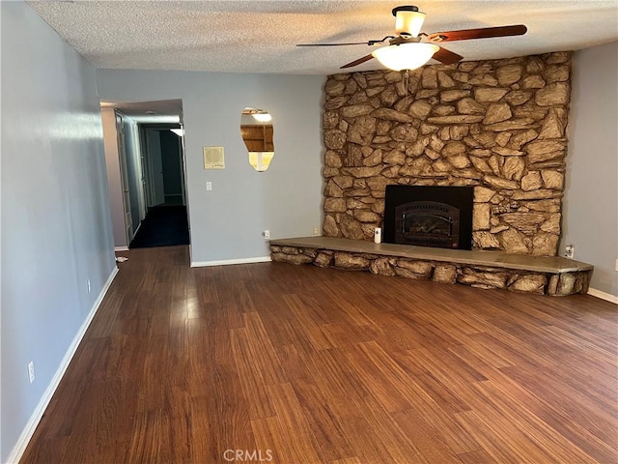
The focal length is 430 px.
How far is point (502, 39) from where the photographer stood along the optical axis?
3738 millimetres

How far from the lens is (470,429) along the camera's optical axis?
2256 mm

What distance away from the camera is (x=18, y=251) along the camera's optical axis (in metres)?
2.27

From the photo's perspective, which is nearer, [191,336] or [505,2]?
[505,2]

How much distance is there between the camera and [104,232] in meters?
4.76

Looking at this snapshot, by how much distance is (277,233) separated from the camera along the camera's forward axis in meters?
5.77

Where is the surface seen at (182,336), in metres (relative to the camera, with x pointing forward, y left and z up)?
(3.46, 1.01, -0.84)

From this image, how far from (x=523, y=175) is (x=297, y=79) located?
2.94 meters

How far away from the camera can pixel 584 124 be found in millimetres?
4270

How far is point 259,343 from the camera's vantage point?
331cm

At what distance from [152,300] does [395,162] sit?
322cm

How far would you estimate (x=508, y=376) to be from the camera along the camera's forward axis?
109 inches

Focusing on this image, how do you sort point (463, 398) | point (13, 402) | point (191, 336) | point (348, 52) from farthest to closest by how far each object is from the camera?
point (348, 52), point (191, 336), point (463, 398), point (13, 402)

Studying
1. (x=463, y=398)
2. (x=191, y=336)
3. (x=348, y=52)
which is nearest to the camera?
(x=463, y=398)

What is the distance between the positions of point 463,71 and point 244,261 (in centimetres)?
350

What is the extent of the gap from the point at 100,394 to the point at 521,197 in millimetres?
4369

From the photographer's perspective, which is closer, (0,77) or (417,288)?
(0,77)

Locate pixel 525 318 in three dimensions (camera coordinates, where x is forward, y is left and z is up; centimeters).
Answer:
(373, -188, -75)

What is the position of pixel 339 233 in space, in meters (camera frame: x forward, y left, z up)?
(5.78, -0.41, -0.02)

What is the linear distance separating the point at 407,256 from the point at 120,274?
3492mm

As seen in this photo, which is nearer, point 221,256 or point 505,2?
point 505,2

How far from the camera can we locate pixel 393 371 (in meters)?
2.87

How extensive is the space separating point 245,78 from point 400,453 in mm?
4589
